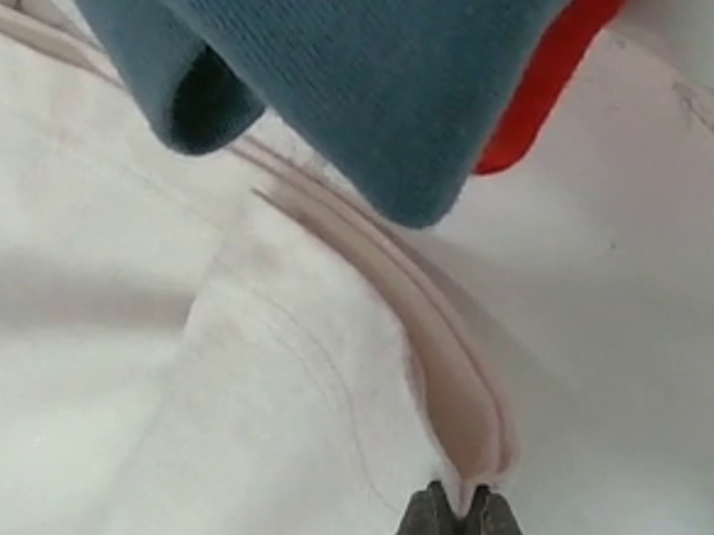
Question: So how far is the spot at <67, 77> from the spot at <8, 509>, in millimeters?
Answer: 129 millimeters

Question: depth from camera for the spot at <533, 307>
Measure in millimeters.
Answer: 205 millimeters

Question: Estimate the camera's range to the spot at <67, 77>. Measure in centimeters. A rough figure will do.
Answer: 29 centimeters

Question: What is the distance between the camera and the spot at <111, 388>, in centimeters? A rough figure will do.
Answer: 27 centimeters

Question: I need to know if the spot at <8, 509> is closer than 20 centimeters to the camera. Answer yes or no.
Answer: no

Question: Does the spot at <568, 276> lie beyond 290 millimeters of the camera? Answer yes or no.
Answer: no

